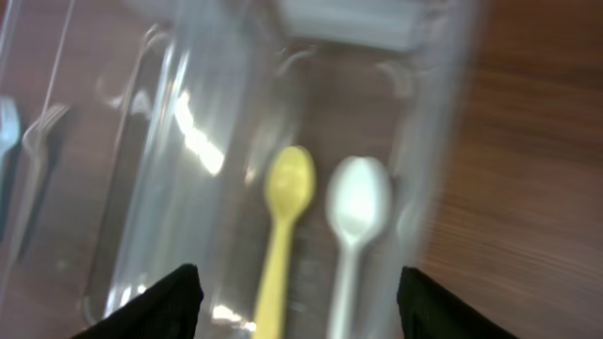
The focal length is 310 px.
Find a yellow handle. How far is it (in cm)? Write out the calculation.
Position in the image: (273, 287)
Endpoints: (262, 279), (287, 281)
Apparent size = sqrt((287 - 262)**2 + (281 - 279)**2) = 25 px
True size ~ 1.9 cm
Depth = focal length * true size / apparent size = 310 * 1.9 / 25 = 23.6 cm
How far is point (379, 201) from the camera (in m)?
0.214
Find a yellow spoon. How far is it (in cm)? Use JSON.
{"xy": [289, 178], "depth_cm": 23.2}
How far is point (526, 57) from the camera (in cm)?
21.4
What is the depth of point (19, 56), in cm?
32.7
